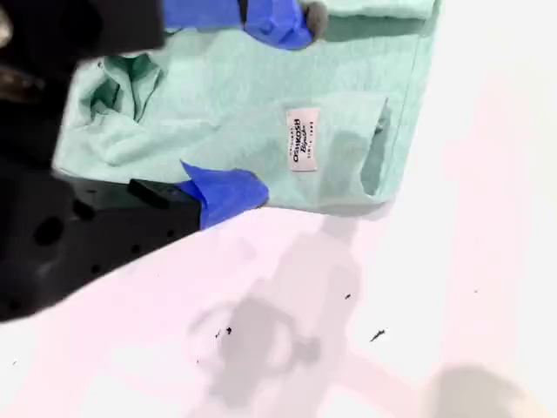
How far does pixel (473, 372) lie from the point of view of this shot? In mm, please. -> About 103mm.
Tell me if pixel (486, 369) is beyond 42mm from the camera. Write 1 for yes and 0 for no. -> 1
Depth estimate for pixel (425, 24), please. In mm, please. -> About 115mm.
How far does the camera sit from pixel (483, 319)? In mm, please. -> About 103mm.
